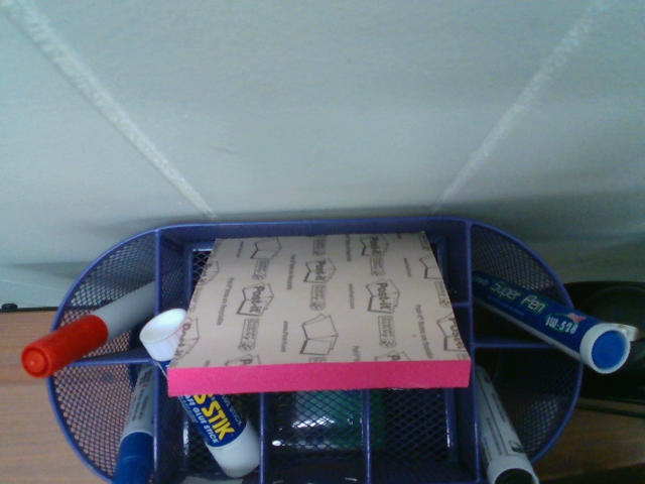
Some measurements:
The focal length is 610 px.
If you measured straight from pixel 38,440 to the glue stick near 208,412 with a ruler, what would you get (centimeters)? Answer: 16 centimeters
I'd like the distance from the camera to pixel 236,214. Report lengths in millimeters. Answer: 265 millimeters
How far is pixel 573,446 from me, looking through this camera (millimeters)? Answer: 330 millimeters
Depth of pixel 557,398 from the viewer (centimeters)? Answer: 26 centimeters
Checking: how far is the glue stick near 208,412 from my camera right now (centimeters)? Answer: 24 centimeters
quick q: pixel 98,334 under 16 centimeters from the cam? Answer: no
